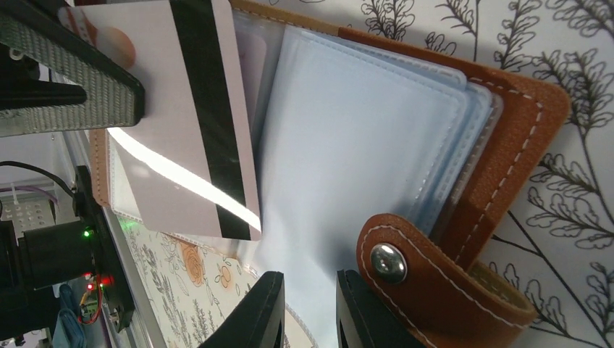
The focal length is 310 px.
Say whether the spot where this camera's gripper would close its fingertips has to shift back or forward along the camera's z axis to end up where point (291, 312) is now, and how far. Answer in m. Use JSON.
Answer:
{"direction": "forward", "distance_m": 0.030}

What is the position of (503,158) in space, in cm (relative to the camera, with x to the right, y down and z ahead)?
(4.0, -0.4, 6.3)

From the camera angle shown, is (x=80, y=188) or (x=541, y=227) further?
(x=80, y=188)

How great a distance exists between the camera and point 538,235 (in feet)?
0.215

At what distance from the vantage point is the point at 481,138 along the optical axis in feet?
0.210

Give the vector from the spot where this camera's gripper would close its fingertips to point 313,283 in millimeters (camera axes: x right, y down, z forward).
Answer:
(0, 3, 13)

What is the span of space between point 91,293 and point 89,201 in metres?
0.104

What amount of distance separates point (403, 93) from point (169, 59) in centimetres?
7.3

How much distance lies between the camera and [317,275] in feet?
0.347

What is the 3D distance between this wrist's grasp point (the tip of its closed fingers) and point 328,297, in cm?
1.2

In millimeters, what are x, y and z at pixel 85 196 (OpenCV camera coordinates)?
(-270, 24, 373)

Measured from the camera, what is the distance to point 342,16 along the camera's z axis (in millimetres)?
93

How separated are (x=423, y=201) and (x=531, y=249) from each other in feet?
0.080

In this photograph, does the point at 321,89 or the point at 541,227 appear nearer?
the point at 541,227

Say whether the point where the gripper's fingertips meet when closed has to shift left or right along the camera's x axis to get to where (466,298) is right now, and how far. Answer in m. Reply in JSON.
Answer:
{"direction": "right", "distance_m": 0.029}

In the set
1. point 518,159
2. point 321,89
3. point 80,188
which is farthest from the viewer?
point 80,188

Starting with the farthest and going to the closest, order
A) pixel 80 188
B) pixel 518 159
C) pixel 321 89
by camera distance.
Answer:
pixel 80 188 → pixel 321 89 → pixel 518 159

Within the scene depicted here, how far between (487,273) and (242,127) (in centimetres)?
8.3

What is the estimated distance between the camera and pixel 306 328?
0.381 feet

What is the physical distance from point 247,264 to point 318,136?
70mm

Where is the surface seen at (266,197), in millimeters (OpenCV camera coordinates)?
(-16, 8, 118)

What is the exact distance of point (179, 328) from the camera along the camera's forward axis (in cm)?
23.5

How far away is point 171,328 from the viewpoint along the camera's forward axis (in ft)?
0.814

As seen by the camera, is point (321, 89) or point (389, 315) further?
point (321, 89)

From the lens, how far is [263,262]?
0.126m

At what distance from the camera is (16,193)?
1.965ft
